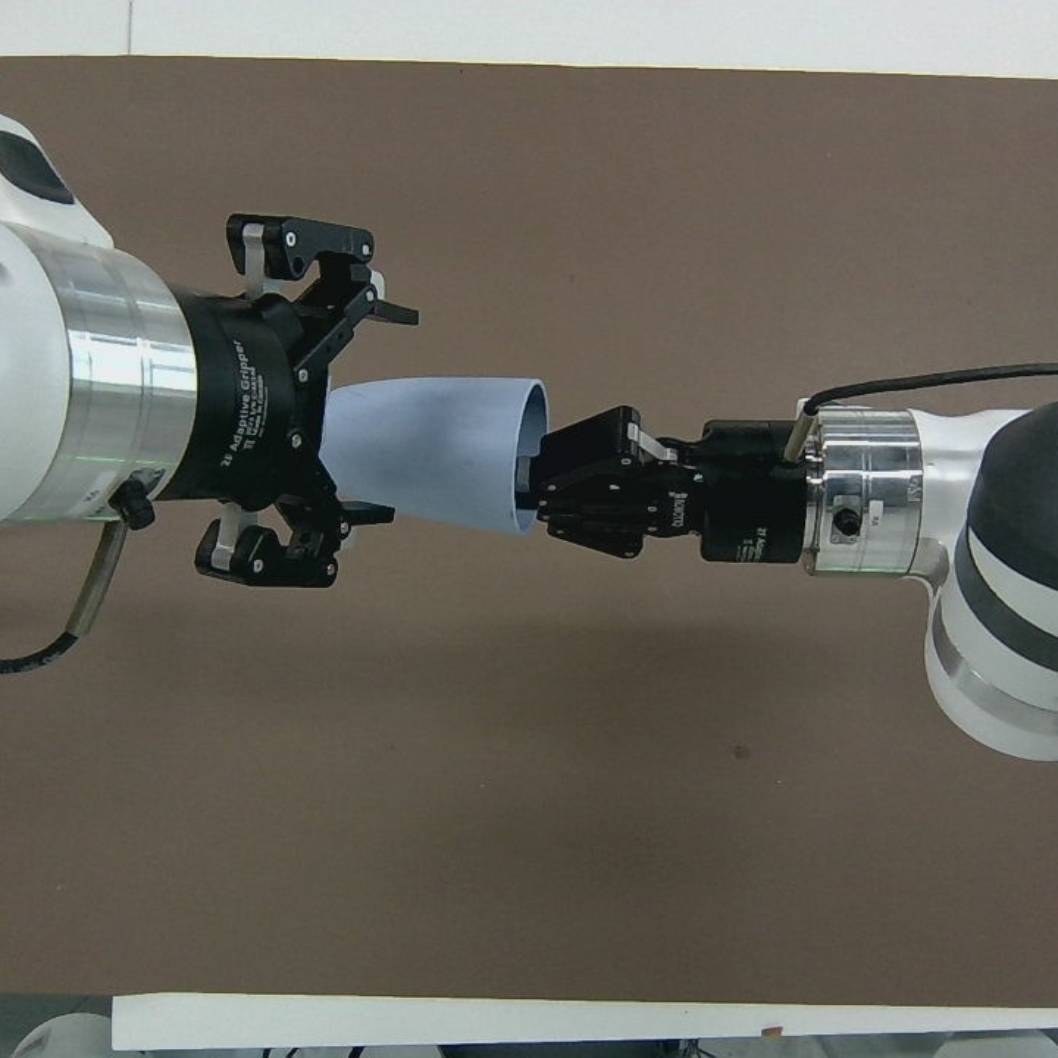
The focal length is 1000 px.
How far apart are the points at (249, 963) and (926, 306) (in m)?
0.796
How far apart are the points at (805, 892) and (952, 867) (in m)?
0.124
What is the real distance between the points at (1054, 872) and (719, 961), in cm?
29.0
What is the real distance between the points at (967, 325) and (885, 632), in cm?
27.9
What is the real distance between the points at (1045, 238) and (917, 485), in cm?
52.8
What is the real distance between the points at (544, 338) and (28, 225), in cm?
61.0
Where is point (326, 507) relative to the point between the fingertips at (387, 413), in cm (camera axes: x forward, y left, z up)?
-4.9, 1.7, -4.5
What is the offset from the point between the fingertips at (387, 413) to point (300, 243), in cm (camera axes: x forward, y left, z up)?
-9.4, 1.6, 5.4
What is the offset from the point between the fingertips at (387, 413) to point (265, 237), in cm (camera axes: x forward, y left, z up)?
-10.2, 2.7, 5.4
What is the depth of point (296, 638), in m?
0.844
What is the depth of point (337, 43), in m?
0.888
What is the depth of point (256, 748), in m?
0.839
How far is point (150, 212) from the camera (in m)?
0.875
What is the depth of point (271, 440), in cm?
35.0
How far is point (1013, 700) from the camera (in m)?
0.430
